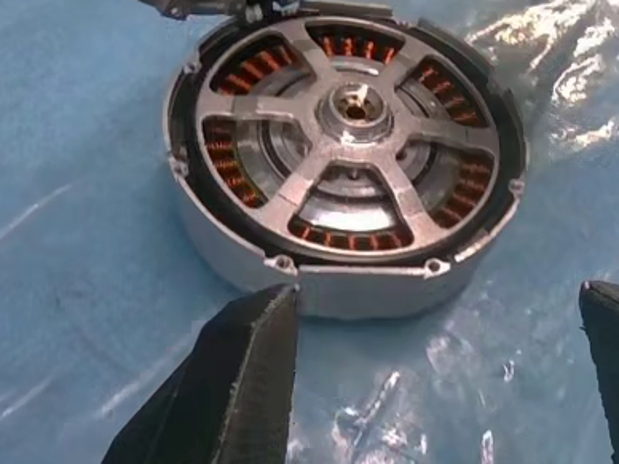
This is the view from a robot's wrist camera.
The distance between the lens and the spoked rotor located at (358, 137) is 159 mm.
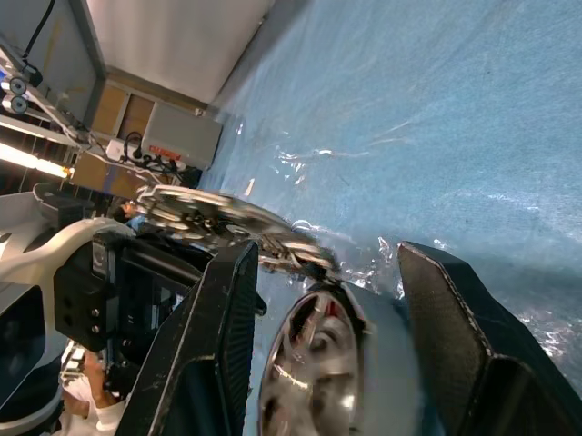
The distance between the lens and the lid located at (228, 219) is 152 mm.
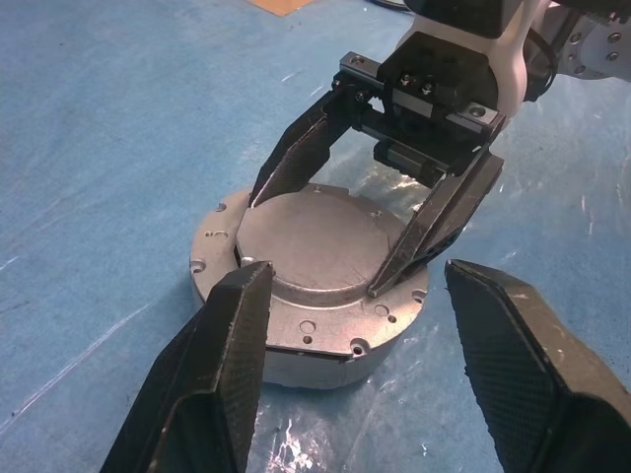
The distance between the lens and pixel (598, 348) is 202 mm.
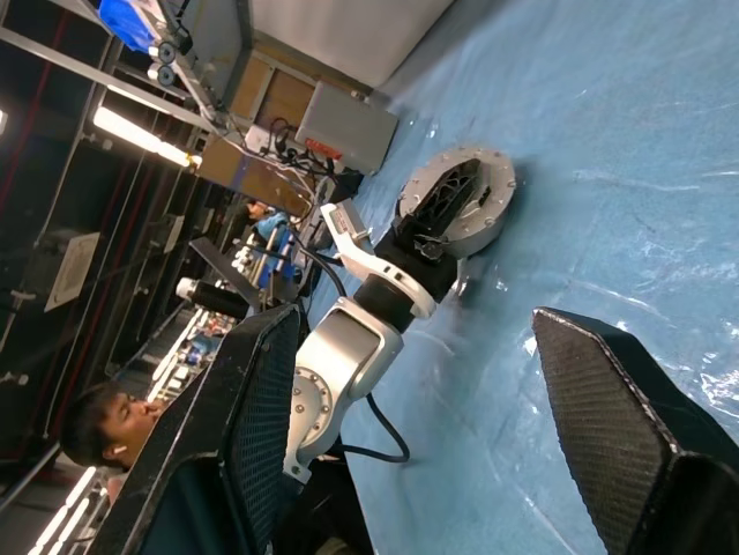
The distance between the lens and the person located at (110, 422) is 1090 mm.
